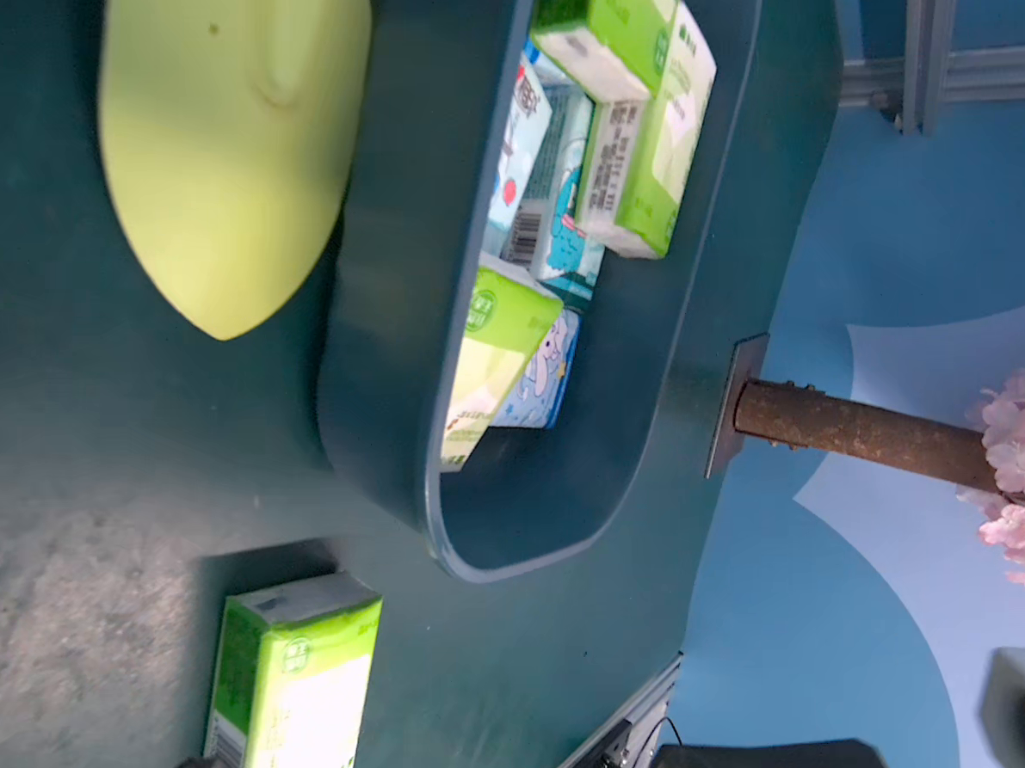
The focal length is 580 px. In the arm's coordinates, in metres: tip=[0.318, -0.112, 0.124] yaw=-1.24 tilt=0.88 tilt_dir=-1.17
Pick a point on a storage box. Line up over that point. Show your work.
Storage box: pixel (399, 188)
Where the gripper would land: (138, 511)
Offset right in the picture ≈ 0.072 m
Offset up in the picture ≈ 0.077 m
Picture right, in the arm's axes = (cos(yaw), sin(yaw)) = (cos(-1.24), sin(-1.24)) = (0.325, -0.946)
Picture up, in the arm's axes = (-sin(yaw), cos(yaw)) = (0.946, 0.325)
Move = offset right × picture right + offset up × picture up = 0.072 × (0.325, -0.946) + 0.077 × (0.946, 0.325) = (0.096, -0.043) m
Target = tip + move = (0.318, -0.112) + (0.096, -0.043) = (0.414, -0.155) m
Distance to move = √(0.096² + (-0.043)²) = 0.105 m
Already lined up (within 0.02 m)? 0.105 ≥ 0.02, so no
